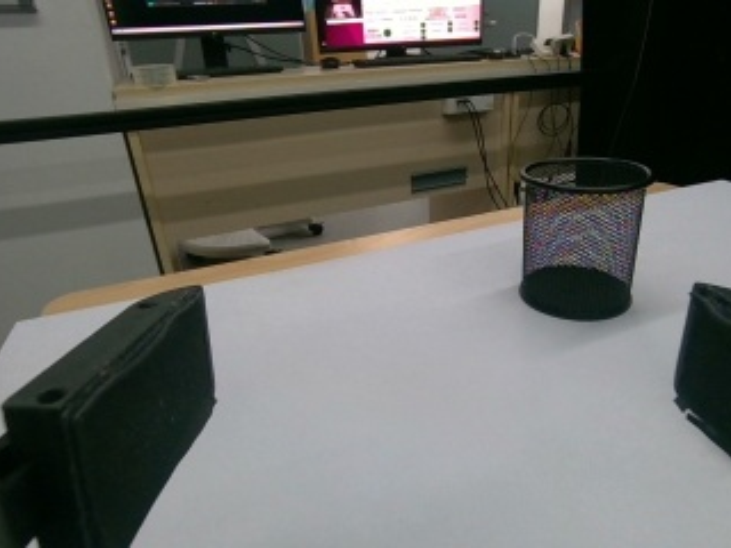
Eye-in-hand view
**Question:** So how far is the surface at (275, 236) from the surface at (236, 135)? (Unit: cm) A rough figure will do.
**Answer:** About 90 centimeters.

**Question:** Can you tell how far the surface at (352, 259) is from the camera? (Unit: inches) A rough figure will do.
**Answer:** Estimated at 19 inches.

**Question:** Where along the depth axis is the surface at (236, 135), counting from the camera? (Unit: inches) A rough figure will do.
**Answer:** I'd estimate 55 inches.

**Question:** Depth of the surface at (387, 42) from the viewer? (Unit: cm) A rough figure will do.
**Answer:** Maybe 173 centimeters.

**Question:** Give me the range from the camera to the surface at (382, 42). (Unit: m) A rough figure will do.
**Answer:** Looks like 1.73 meters.

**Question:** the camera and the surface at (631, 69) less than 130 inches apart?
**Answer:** yes

